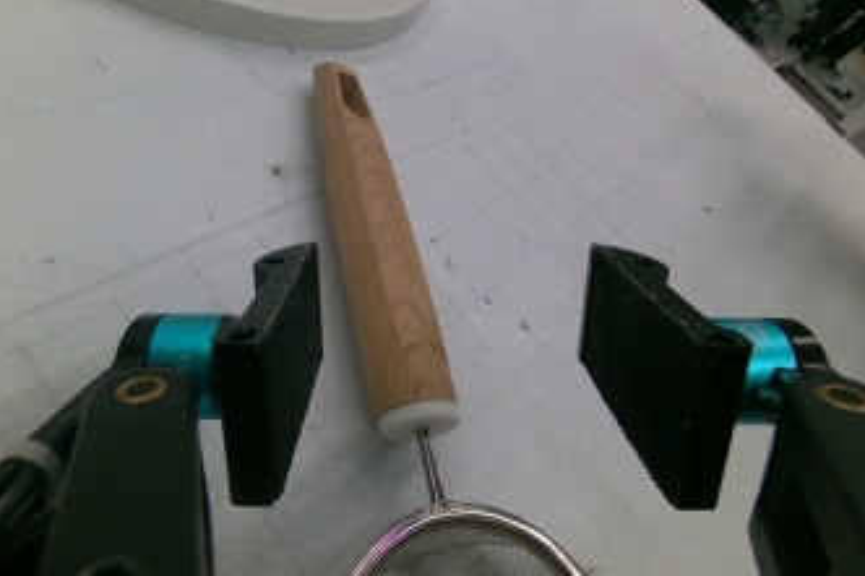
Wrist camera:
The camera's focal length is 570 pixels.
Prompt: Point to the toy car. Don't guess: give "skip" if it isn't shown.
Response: skip

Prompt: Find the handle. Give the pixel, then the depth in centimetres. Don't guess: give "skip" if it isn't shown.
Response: (384, 248), 14.9 cm

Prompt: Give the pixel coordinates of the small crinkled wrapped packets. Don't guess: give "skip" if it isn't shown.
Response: skip

